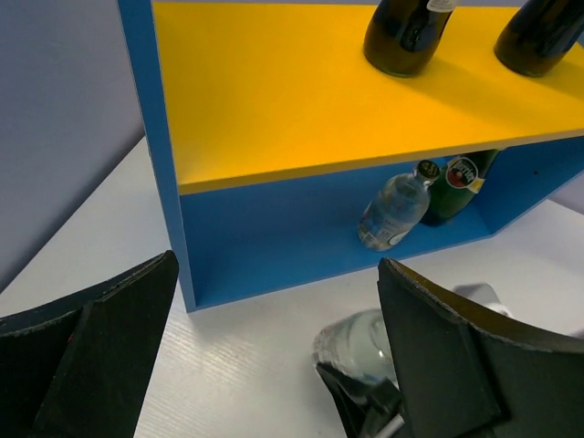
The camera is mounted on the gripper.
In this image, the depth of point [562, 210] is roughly 0.67 m.
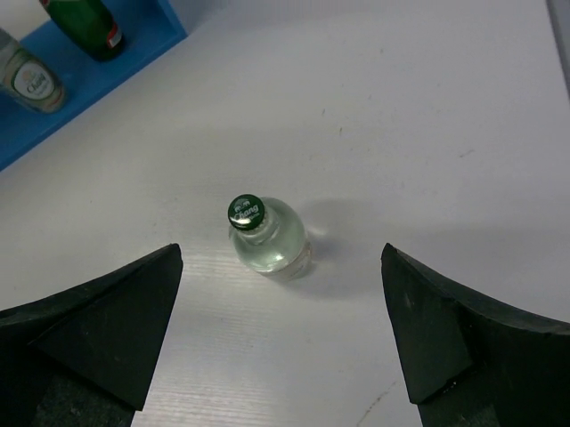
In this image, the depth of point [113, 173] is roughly 0.47 m.
